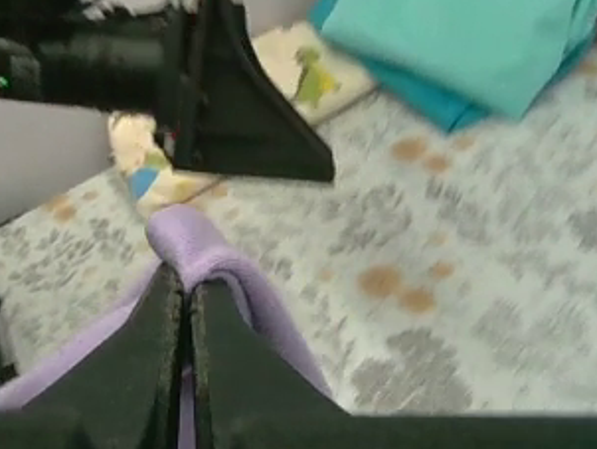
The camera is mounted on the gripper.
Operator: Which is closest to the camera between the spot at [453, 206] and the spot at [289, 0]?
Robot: The spot at [453, 206].
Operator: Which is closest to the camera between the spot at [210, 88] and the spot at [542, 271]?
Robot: The spot at [210, 88].
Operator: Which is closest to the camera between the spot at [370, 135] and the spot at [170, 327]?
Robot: The spot at [170, 327].
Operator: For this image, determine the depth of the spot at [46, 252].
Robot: 0.87 meters.
